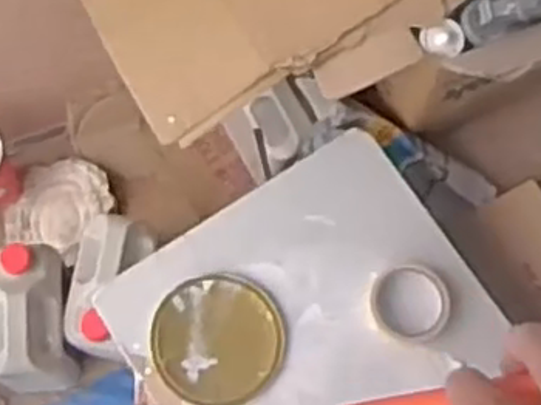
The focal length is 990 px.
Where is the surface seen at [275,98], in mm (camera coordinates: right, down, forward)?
(7, -145, 1376)

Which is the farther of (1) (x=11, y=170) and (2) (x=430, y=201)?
(1) (x=11, y=170)

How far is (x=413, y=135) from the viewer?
1330 millimetres

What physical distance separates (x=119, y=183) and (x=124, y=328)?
0.448 metres

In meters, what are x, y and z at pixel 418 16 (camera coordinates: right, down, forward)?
(0.169, -0.214, 1.134)

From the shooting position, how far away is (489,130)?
4.651ft

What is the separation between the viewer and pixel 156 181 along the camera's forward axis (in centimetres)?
157.2

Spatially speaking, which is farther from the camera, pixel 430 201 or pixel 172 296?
pixel 430 201

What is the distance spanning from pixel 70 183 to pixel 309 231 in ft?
1.507

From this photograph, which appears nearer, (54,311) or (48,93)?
(54,311)

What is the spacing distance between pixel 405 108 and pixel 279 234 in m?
0.248

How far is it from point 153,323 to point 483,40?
50.1 cm

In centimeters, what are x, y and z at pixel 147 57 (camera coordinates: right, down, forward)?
(-14.6, -17.2, 117.0)

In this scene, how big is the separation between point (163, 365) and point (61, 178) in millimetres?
471

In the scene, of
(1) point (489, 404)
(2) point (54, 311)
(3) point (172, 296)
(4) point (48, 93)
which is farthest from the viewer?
(4) point (48, 93)

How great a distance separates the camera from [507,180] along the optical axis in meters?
1.433

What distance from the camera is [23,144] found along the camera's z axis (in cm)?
151.9

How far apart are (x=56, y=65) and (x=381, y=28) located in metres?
0.556

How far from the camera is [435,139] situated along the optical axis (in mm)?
1393

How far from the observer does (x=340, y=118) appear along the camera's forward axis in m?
1.298

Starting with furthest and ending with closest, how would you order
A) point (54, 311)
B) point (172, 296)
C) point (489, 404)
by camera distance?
1. point (54, 311)
2. point (172, 296)
3. point (489, 404)

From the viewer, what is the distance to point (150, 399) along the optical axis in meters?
1.169

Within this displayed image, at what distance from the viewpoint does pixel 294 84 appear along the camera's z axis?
1.372 metres
